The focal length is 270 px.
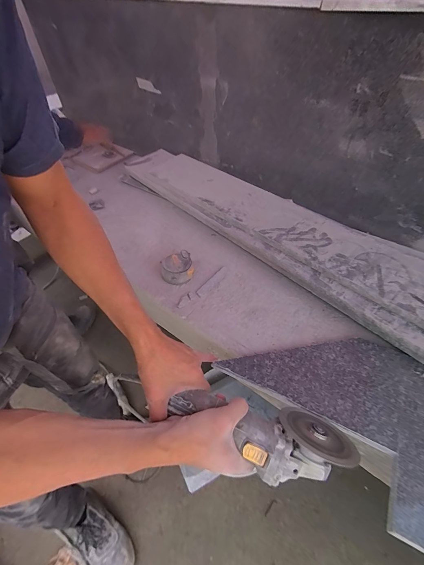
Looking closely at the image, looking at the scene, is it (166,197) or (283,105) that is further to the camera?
(166,197)

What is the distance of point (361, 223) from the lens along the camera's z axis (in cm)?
67.0

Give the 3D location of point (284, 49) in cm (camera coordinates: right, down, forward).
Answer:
(14.8, -47.6, 54.8)

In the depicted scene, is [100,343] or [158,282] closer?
[158,282]

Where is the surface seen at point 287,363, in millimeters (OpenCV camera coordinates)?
(132, 141, 468)

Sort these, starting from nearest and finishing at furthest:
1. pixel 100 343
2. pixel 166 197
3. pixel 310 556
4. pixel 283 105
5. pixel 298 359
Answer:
pixel 298 359 → pixel 283 105 → pixel 166 197 → pixel 310 556 → pixel 100 343

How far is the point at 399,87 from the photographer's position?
1.545 feet

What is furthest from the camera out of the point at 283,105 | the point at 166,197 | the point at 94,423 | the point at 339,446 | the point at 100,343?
the point at 100,343

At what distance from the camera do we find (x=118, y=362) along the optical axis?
143.4 centimetres

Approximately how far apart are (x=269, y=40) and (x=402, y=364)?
67.1 cm

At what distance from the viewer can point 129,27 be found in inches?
30.16

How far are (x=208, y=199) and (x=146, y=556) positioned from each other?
1134mm

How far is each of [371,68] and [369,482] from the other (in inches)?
49.46

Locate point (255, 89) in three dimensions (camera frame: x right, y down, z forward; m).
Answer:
(0.102, -0.450, 0.625)

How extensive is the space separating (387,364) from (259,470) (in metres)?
0.28

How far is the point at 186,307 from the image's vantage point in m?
0.57

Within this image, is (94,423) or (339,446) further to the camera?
(339,446)

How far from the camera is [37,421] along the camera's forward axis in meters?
0.29

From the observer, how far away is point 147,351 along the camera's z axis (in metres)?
0.37

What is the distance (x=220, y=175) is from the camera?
0.77 m

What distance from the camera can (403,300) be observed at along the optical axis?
0.48 meters

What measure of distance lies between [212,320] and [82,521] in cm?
80.0

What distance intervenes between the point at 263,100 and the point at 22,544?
1.55 metres
